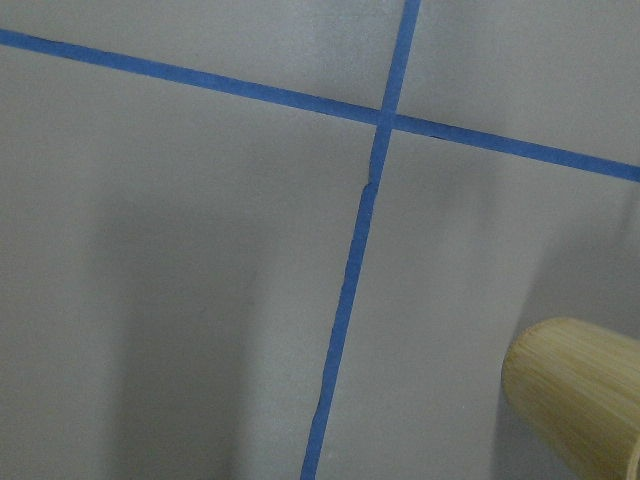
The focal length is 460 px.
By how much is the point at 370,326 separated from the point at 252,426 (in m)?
0.105

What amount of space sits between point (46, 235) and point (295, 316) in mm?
173

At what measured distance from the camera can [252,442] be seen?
315 millimetres

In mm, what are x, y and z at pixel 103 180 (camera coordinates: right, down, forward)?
(-143, -38, 303)

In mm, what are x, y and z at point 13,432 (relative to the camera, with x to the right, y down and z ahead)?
(-209, 132, 312)

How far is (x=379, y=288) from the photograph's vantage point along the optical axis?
310mm

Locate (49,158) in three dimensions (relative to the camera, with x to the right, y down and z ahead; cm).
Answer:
(-17.7, -5.2, 30.1)

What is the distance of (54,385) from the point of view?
0.311 m

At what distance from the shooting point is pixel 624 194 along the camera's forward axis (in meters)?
0.309

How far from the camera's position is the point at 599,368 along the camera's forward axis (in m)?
0.232

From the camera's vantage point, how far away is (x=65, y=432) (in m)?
0.313

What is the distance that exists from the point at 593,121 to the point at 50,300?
14.95 inches

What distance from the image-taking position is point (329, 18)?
0.983ft

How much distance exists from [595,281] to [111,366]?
0.331 meters

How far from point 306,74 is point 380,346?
0.187 meters

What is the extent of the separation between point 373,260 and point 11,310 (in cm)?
24.4

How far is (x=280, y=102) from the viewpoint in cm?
30.2

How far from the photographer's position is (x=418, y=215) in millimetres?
308
